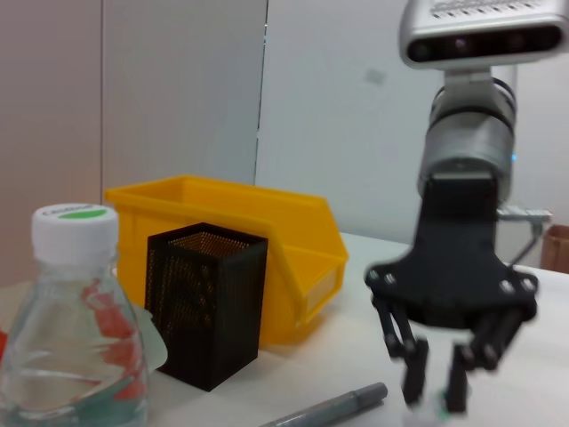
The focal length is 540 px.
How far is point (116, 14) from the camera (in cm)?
60.0
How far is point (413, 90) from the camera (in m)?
0.870
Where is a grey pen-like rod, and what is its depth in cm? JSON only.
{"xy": [328, 409], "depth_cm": 39.2}
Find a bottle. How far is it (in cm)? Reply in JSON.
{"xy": [70, 343], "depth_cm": 20.2}
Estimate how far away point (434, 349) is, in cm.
52.9
